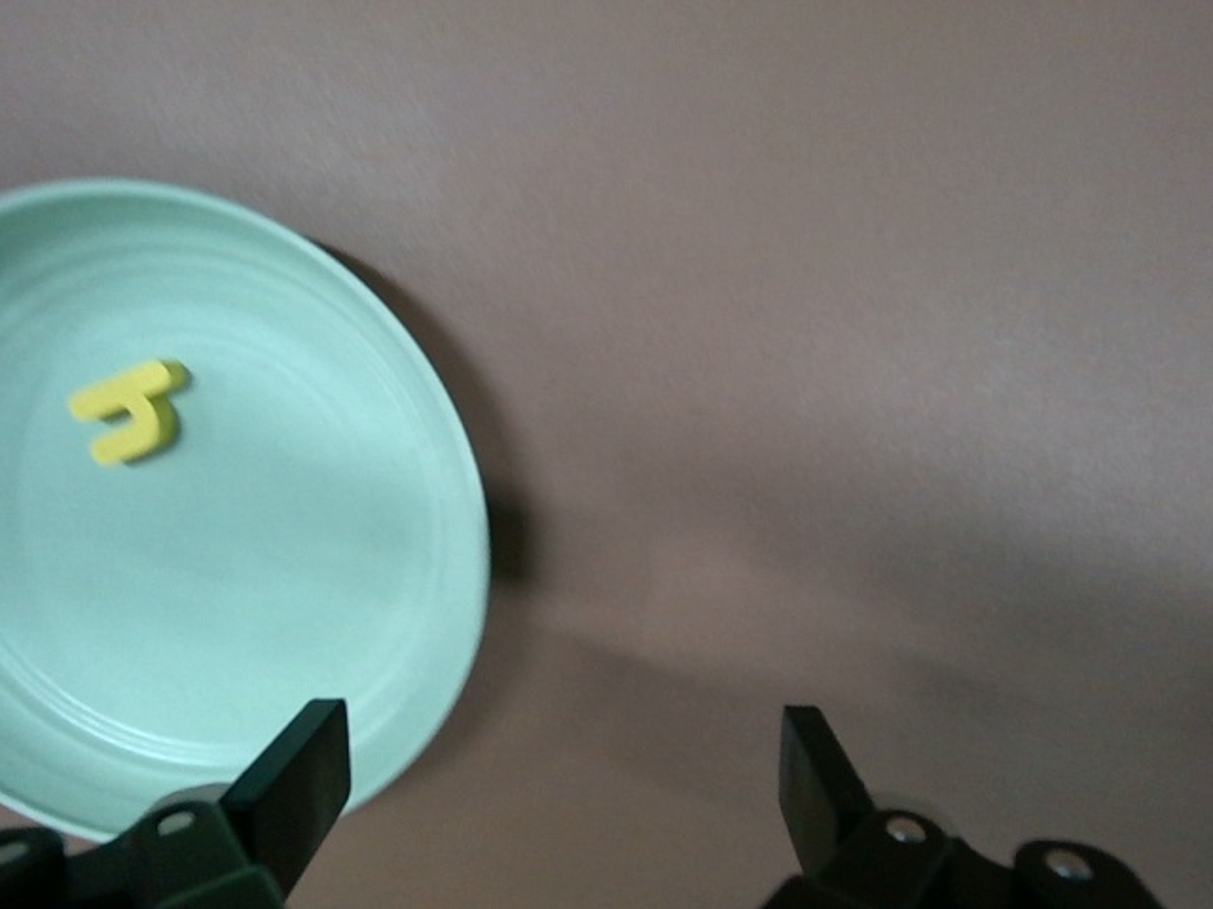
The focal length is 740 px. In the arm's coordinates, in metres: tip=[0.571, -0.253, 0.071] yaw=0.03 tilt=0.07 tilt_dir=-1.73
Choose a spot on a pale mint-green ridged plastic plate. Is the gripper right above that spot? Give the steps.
Pale mint-green ridged plastic plate: at (289, 557)
Spot straight below the gripper: (584, 616)
Offset right in the image ~ -0.093 m
Offset up in the image ~ 0.022 m
Image right, in the arm's axes = (cos(yaw), sin(yaw)) = (cos(0.03), sin(0.03)) = (1.000, 0.030)
Image up, in the arm's axes = (-sin(yaw), cos(yaw)) = (-0.030, 1.000)
Move = offset right * image right + offset up * image up = -0.093 * (1.000, 0.030) + 0.022 * (-0.030, 1.000) = (-0.094, 0.019) m
New position = tip + move = (0.571, -0.253) + (-0.094, 0.019) = (0.477, -0.234) m
Length of the move = sqrt((-0.094)**2 + 0.019**2) = 0.096 m
Lined up (within 0.02 m)? 0.096 >= 0.02, so no
